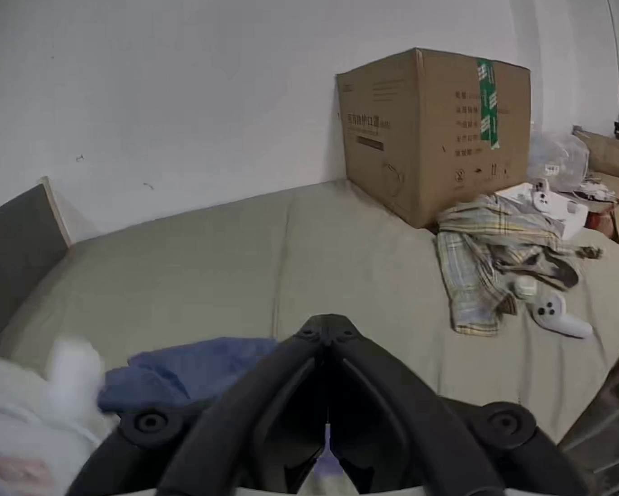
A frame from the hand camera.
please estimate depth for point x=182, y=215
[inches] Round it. Depth: 41 inches.
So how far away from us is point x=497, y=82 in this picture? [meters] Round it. About 0.51 meters from the camera.
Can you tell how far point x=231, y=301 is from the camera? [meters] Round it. That's 0.53 meters.
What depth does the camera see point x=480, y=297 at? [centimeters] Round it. Its depth is about 39 centimeters.
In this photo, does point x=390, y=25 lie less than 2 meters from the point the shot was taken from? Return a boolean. True
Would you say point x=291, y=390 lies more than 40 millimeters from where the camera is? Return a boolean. True
